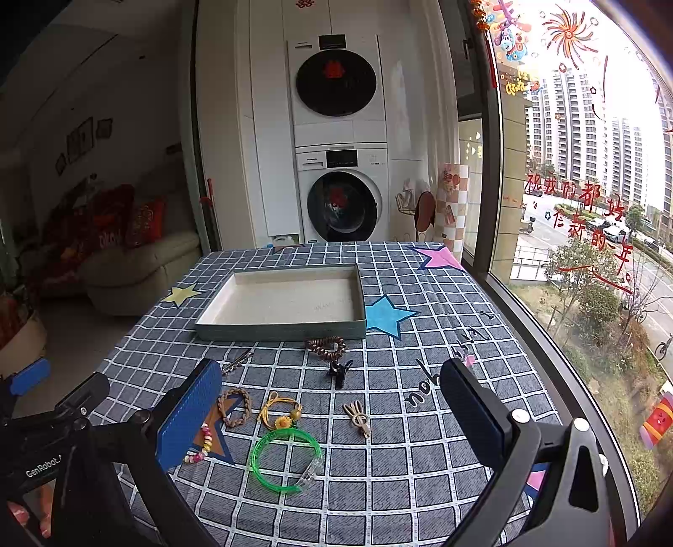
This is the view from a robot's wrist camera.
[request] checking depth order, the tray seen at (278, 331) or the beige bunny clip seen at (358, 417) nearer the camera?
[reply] The beige bunny clip
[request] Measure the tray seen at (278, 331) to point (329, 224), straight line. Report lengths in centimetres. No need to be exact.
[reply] Around 137 centimetres
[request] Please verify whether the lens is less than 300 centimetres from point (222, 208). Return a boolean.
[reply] True
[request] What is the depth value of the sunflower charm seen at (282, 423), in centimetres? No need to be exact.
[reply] Around 26 centimetres
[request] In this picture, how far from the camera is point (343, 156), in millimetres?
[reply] Around 1494 millimetres
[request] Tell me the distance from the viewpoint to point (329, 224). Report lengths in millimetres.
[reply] Around 1676 millimetres
